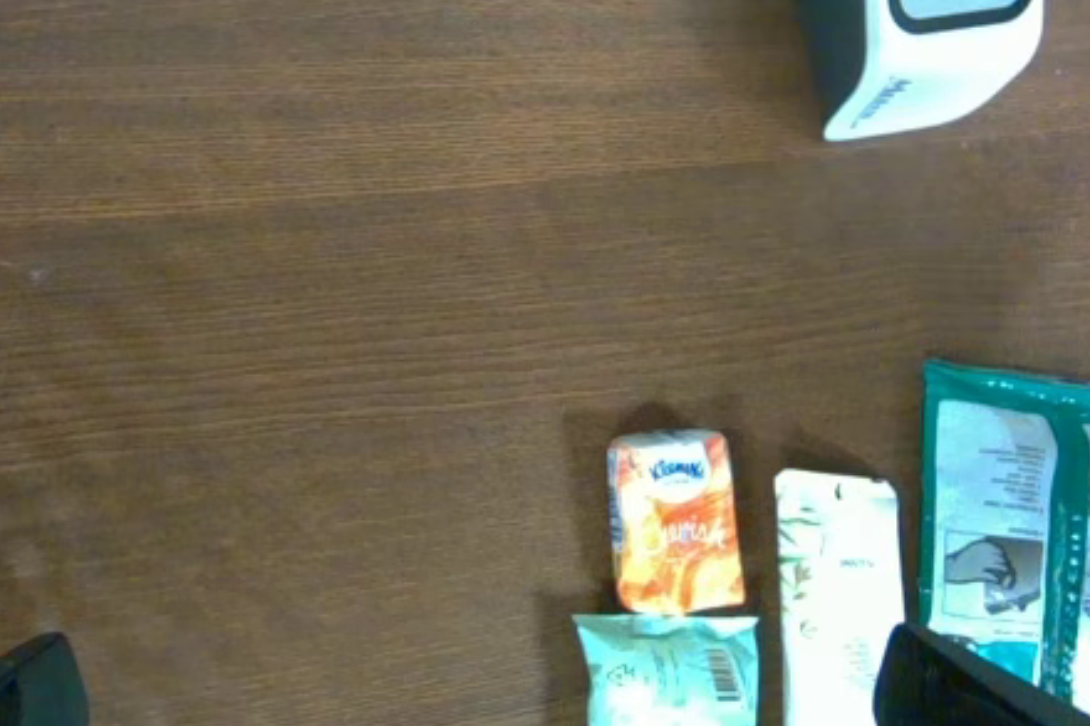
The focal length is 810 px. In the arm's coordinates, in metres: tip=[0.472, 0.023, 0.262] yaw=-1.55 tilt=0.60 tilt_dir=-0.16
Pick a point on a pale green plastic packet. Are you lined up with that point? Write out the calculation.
Pale green plastic packet: pixel (672, 665)
Where the gripper would land, going straight down: (409, 544)
Offset right in the picture ≈ 0.112 m
Offset up in the picture ≈ -0.049 m
Picture right, in the arm's axes = (cos(yaw), sin(yaw)) = (cos(-1.55), sin(-1.55)) = (0.021, -1.000)
Picture up, in the arm's axes = (-sin(yaw), cos(yaw)) = (1.000, 0.021)
Move = offset right * picture right + offset up * picture up = 0.112 * (0.021, -1.000) + (-0.049) * (1.000, 0.021) = (-0.047, -0.113) m
New position = tip + move = (0.472, 0.023) + (-0.047, -0.113) = (0.425, -0.090) m
Length of the move = sqrt((-0.047)^2 + (-0.113)^2) = 0.122 m
Lined up (within 0.02 m)? 0.122 >= 0.02, so no
